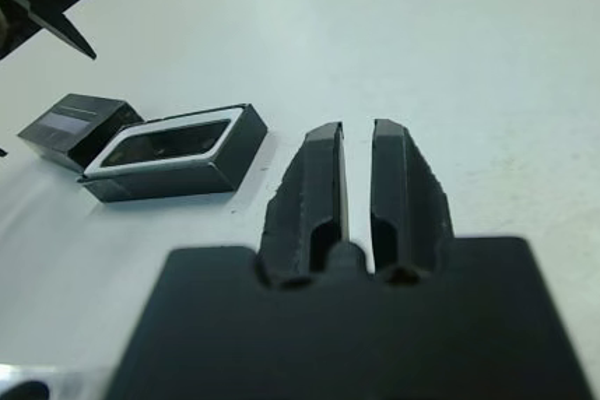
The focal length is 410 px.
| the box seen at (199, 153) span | 108 mm |
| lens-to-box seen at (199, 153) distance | 214 mm |
